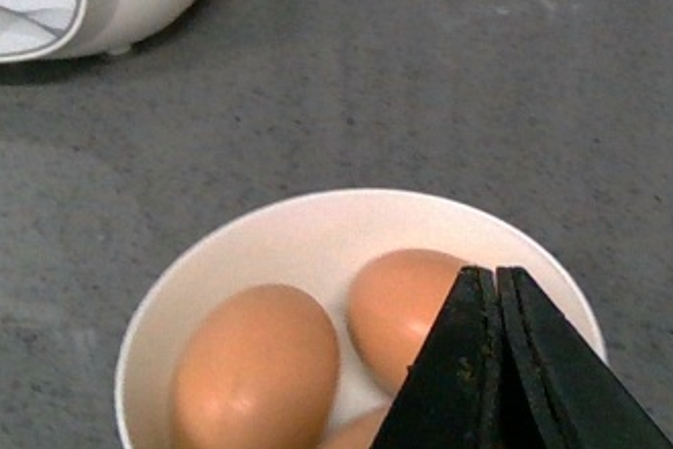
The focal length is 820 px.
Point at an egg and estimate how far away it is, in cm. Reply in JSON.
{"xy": [257, 364], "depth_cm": 19.4}
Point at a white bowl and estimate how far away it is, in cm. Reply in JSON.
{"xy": [308, 241], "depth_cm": 23.7}
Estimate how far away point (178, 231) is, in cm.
29.6
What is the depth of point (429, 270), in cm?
21.9
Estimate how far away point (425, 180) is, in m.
0.324
